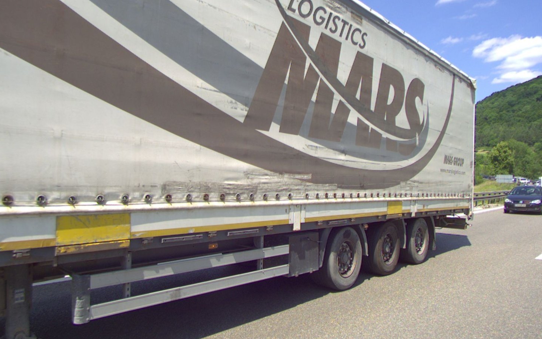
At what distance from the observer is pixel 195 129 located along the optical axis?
3288 millimetres

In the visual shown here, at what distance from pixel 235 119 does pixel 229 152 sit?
336 mm

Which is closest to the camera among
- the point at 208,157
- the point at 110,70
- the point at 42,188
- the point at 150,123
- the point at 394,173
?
the point at 42,188

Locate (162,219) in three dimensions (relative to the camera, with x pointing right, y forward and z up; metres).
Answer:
(-0.92, 3.04, -0.40)

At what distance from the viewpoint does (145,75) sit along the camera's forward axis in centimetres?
296

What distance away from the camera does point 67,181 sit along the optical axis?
249cm

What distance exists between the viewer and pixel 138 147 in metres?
2.91

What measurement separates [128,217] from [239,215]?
121 cm

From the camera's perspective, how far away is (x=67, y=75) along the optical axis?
2.51 meters

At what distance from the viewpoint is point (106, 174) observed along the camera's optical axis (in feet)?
8.86

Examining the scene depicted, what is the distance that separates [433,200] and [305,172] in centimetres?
404

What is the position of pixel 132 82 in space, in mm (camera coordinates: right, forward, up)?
(-1093, 2844, 658)

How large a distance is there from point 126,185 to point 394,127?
468 cm

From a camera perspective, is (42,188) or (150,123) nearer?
(42,188)

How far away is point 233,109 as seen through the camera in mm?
3688

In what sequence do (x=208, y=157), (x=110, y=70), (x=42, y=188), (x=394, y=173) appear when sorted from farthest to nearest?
1. (x=394, y=173)
2. (x=208, y=157)
3. (x=110, y=70)
4. (x=42, y=188)

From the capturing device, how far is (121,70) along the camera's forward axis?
2.79 m

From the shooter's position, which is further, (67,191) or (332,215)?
(332,215)

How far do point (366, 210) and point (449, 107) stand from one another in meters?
3.69

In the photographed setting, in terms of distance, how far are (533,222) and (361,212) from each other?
1285 centimetres

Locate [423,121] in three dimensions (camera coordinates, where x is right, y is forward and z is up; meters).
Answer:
(2.74, 7.03, 0.84)

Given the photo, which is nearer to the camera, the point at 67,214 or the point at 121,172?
the point at 67,214

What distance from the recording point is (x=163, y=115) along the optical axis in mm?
3062
